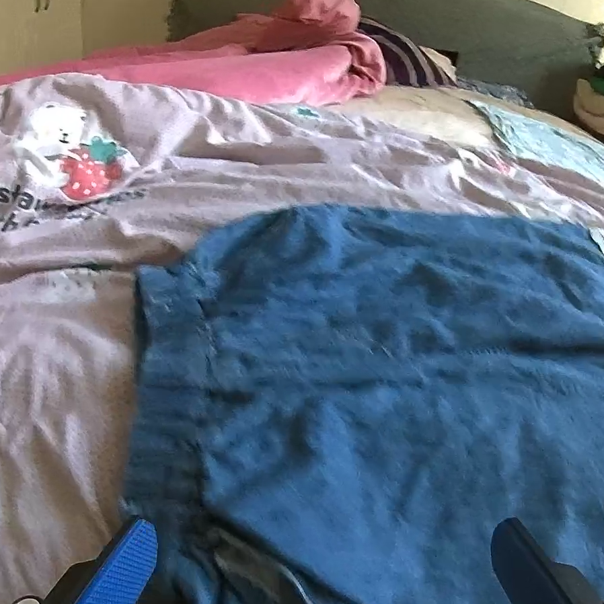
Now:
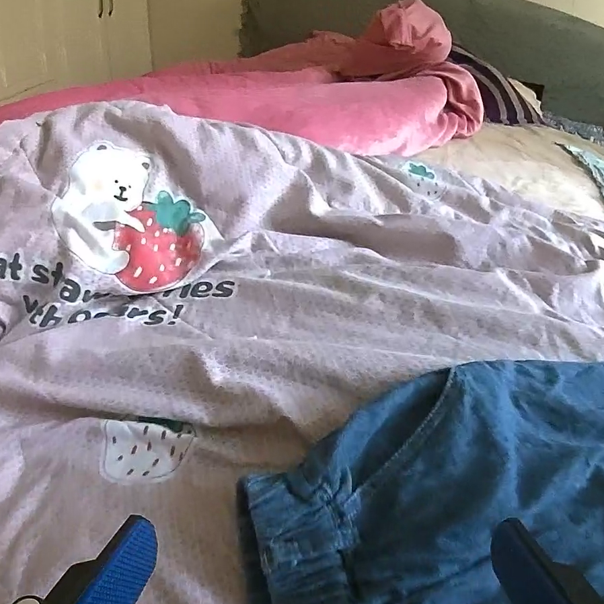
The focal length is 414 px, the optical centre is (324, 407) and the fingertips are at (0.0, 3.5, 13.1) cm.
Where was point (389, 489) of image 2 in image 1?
[238, 269]
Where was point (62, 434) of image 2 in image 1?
[16, 287]
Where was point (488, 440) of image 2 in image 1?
[315, 238]
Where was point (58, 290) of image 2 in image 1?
[17, 203]
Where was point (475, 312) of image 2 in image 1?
[326, 187]
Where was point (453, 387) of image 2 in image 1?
[289, 212]
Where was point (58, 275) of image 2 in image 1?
[16, 194]
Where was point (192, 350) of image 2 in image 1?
[112, 220]
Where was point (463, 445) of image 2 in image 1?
[294, 241]
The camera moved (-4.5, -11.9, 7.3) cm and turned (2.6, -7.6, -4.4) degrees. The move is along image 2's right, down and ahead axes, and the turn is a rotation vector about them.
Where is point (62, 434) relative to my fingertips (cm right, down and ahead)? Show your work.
Same point in image 1: (16, 287)
Lens distortion: too large to triangulate
Depth by eye: about 21.5 cm
Right of the camera: about -15.9 cm
Down from the camera: about 1.7 cm
From the fingertips = (right, down, depth) - fingertips = (-15.9, 1.7, 21.5) - (0.0, 3.5, 13.1) = (-15.9, -1.8, 8.4) cm
Is that point where the fingertips would close? no
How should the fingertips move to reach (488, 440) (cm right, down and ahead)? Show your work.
Same point in image 1: (315, 238)
Lens distortion: too large to triangulate
Depth by eye: about 19.7 cm
Right of the camera: about 8.3 cm
Down from the camera: about 1.6 cm
From the fingertips = (right, down, depth) - fingertips = (8.3, 1.6, 19.7) - (0.0, 3.5, 13.1) = (8.3, -1.9, 6.6) cm
Is that point where the fingertips would close? no
